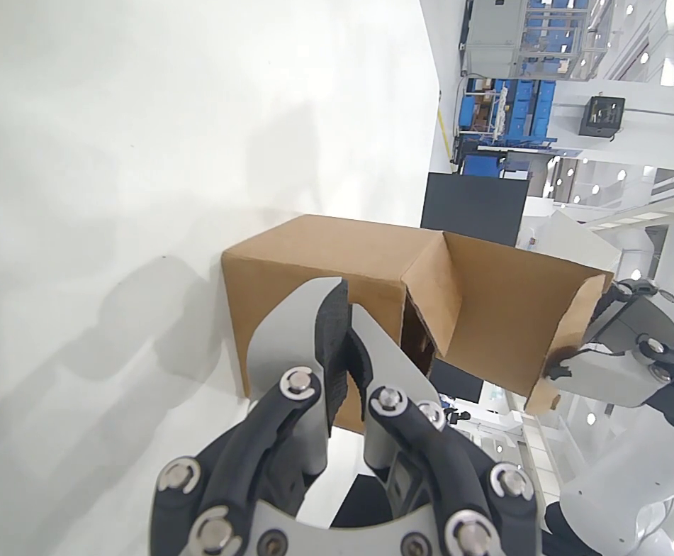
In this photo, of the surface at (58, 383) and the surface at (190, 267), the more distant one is the surface at (190, 267).
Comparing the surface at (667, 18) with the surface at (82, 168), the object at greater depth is the surface at (667, 18).
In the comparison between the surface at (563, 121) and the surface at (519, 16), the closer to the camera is the surface at (519, 16).
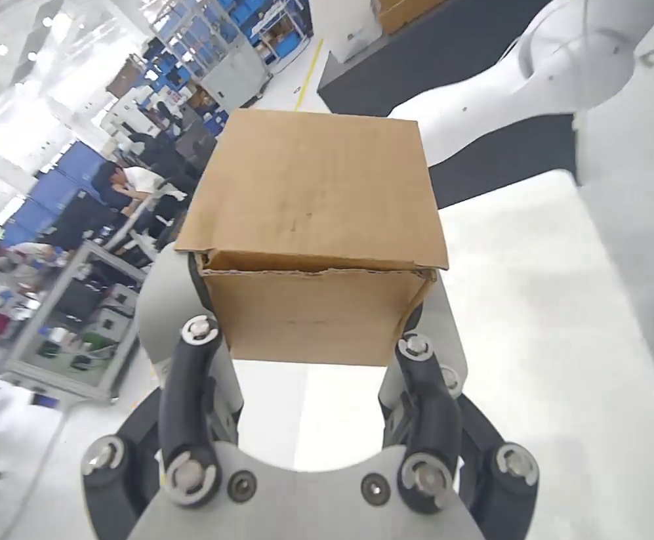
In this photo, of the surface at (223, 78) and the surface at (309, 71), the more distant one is the surface at (223, 78).
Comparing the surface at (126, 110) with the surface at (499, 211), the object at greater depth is the surface at (126, 110).
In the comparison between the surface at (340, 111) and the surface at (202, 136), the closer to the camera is the surface at (340, 111).
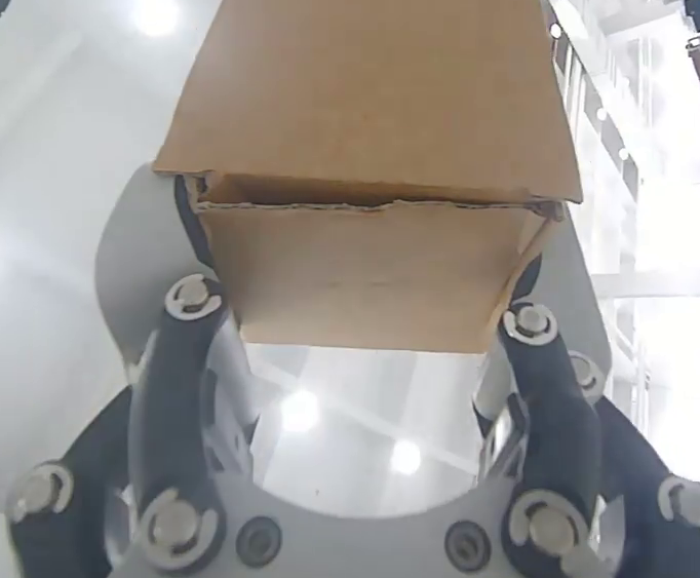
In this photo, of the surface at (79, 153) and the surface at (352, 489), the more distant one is the surface at (352, 489).
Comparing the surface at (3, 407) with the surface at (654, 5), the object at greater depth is the surface at (654, 5).
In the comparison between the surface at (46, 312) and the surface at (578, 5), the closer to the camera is the surface at (46, 312).
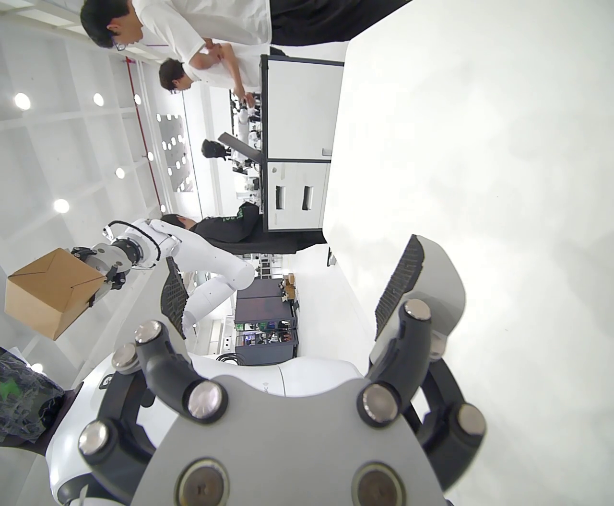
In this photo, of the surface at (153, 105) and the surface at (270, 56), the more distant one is the surface at (153, 105).
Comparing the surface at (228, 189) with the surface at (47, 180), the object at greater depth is the surface at (228, 189).
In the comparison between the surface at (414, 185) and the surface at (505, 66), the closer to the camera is the surface at (505, 66).
